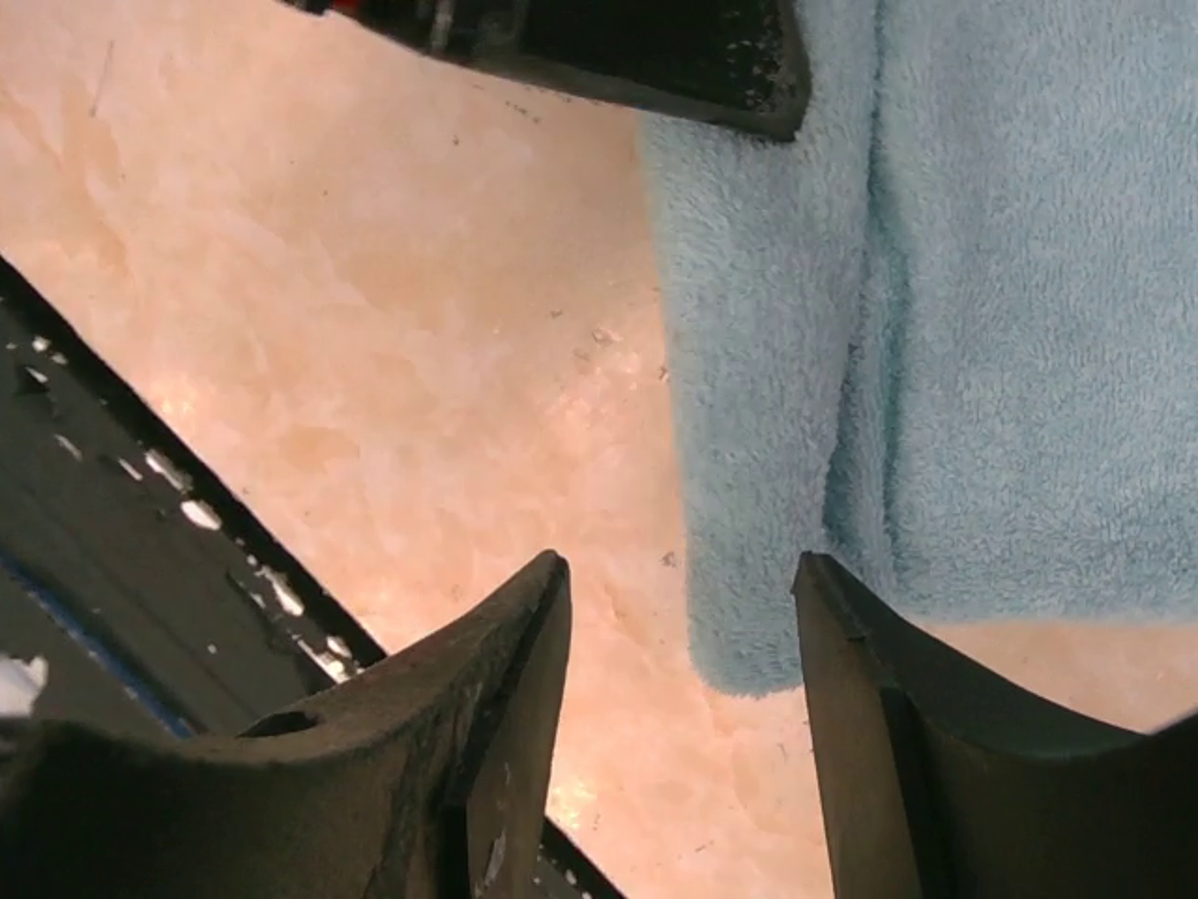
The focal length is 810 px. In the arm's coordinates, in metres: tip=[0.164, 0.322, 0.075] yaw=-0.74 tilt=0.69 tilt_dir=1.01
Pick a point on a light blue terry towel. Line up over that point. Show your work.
Light blue terry towel: at (1086, 313)
Spot straight below the gripper: (706, 529)
Offset right in the picture ~ 0.079 m
Offset up in the picture ~ 0.047 m
Picture right, in the arm's axes = (cos(yaw), sin(yaw)) = (cos(-0.74), sin(-0.74)) = (0.738, -0.674)
Picture up, in the arm's axes = (-sin(yaw), cos(yaw)) = (0.674, 0.738)
Move = offset right * picture right + offset up * picture up = 0.079 * (0.738, -0.674) + 0.047 * (0.674, 0.738) = (0.090, -0.019) m
Target = tip + move = (0.164, 0.322) + (0.090, -0.019) = (0.254, 0.303) m
Length of the move = sqrt(0.090**2 + (-0.019)**2) = 0.092 m
Already lined up (within 0.02 m)? 0.092 >= 0.02, so no
